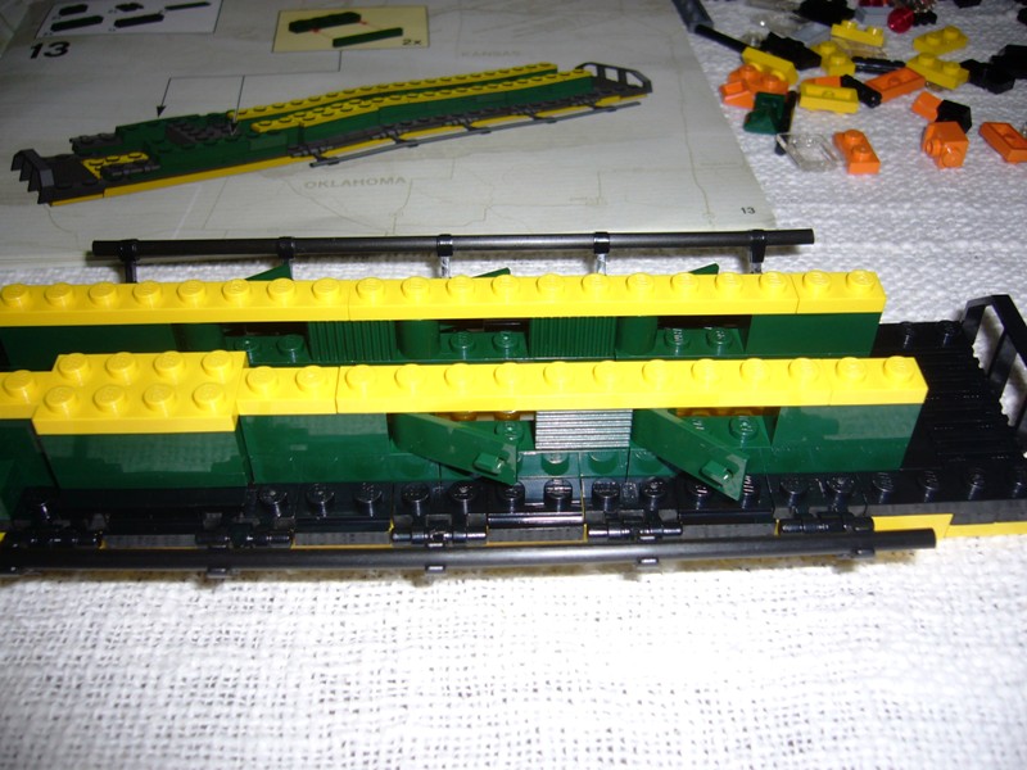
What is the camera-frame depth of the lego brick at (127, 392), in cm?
16.9
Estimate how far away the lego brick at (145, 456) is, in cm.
17.3
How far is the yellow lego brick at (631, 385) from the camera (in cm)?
17.1
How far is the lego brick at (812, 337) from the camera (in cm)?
19.4
